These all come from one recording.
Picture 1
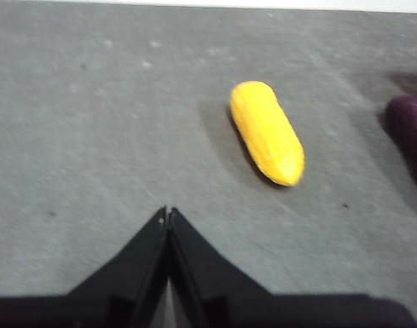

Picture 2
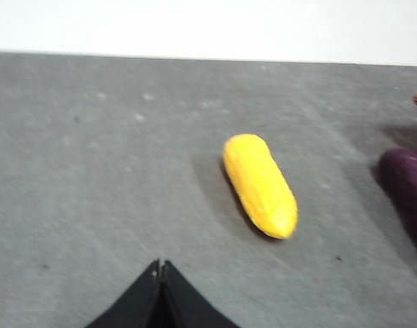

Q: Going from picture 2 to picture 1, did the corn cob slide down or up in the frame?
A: Up.
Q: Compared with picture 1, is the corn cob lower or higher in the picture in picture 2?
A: Lower.
